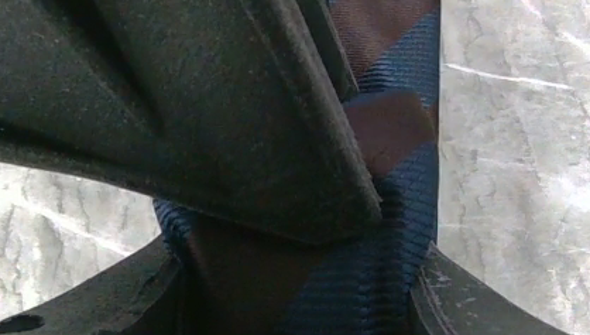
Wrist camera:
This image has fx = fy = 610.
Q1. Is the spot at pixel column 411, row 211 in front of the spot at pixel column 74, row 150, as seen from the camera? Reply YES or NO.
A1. NO.

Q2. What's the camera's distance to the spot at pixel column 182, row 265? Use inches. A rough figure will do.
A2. 4

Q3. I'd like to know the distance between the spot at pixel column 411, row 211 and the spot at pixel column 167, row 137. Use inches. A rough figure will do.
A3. 2

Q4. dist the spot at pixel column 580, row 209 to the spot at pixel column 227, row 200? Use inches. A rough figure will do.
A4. 4

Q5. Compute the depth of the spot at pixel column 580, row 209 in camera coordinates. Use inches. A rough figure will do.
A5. 6

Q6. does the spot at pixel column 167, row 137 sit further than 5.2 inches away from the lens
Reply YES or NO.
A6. NO.

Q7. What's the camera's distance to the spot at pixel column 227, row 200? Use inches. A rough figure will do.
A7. 4

